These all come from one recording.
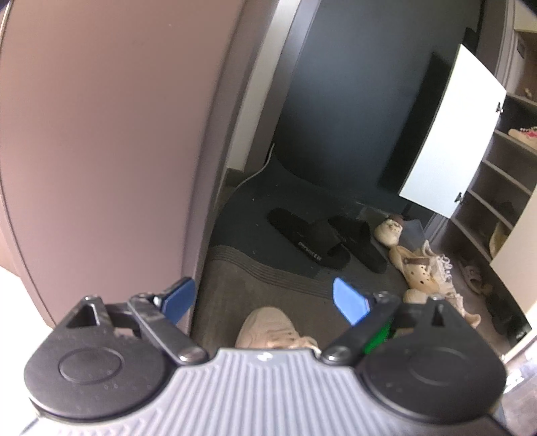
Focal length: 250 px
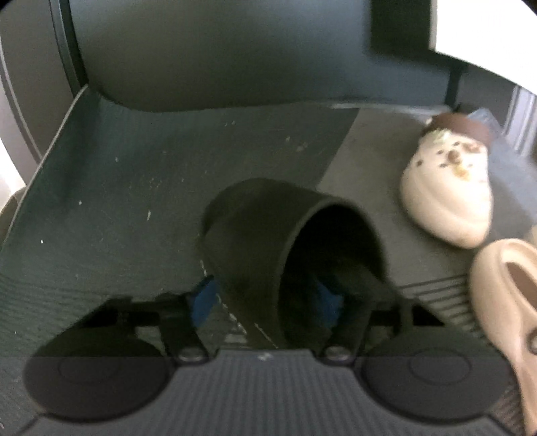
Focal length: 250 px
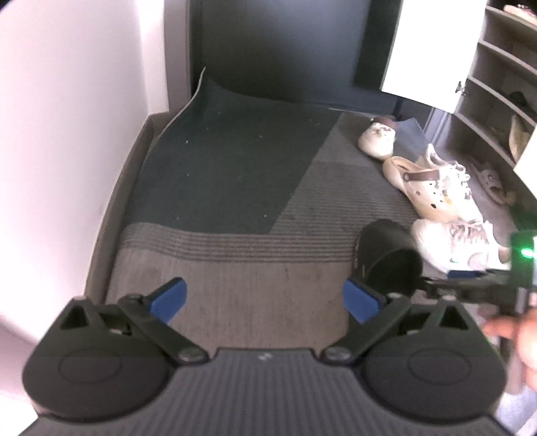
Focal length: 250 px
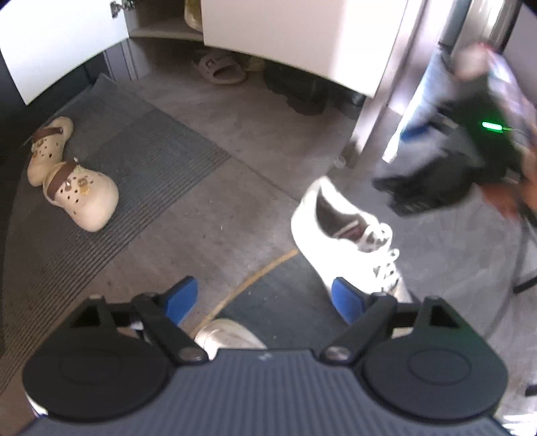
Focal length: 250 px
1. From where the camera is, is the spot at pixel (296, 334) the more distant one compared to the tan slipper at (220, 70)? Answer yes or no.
No.
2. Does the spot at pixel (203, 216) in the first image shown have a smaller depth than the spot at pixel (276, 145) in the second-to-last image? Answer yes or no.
Yes.
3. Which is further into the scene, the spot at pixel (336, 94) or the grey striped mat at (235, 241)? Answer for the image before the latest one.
The spot at pixel (336, 94).
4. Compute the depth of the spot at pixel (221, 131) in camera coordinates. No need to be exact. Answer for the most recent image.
52 centimeters.
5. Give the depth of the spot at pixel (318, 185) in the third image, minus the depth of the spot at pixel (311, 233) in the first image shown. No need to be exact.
-17 centimeters.
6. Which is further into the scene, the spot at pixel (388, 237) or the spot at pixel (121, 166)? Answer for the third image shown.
The spot at pixel (121, 166).
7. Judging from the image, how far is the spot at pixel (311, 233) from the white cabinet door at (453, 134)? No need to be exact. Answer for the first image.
79 centimeters.
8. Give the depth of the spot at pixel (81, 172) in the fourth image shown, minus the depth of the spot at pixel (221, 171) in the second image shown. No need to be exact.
8 centimeters.
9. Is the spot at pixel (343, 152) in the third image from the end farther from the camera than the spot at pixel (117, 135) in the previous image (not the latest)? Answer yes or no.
No.
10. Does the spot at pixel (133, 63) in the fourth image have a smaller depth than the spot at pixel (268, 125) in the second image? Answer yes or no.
No.
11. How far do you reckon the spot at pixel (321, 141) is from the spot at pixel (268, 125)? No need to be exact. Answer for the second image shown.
9 centimeters.
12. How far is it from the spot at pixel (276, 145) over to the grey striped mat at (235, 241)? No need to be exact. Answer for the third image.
33 centimeters.
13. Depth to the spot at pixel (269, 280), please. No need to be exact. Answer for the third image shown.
38 centimeters.
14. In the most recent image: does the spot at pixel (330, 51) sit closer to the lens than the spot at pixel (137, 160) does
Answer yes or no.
Yes.
